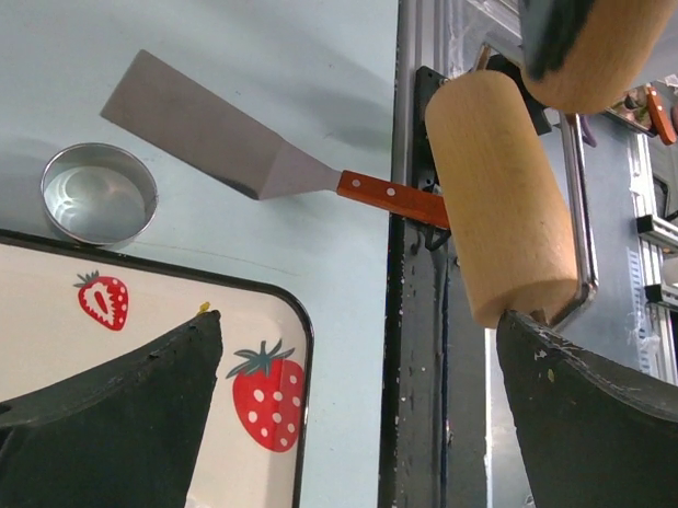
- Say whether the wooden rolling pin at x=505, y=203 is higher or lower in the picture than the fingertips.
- higher
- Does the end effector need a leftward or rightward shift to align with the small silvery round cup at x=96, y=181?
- left
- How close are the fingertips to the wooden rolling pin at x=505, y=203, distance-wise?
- 6.2 centimeters
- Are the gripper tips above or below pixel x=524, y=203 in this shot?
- below
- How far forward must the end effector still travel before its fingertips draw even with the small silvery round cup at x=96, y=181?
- 18.3 centimeters
